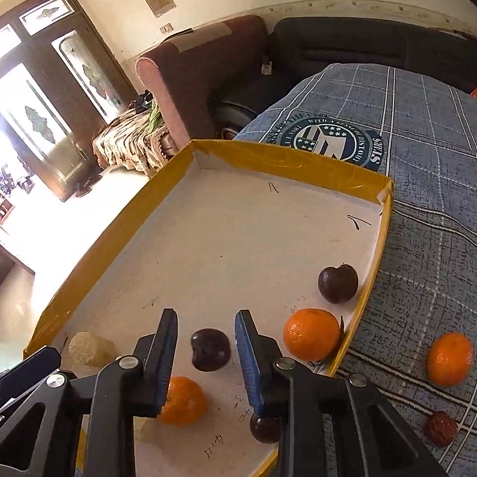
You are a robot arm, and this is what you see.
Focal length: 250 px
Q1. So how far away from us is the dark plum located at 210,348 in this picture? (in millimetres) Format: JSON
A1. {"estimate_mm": 146}

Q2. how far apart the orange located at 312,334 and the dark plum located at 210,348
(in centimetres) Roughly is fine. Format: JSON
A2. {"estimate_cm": 6}

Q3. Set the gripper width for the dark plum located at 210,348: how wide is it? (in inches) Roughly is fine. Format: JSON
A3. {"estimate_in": 1}

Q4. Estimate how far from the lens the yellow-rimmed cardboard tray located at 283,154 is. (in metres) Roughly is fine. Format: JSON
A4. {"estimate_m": 0.22}

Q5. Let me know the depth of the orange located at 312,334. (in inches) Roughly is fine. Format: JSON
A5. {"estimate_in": 5}

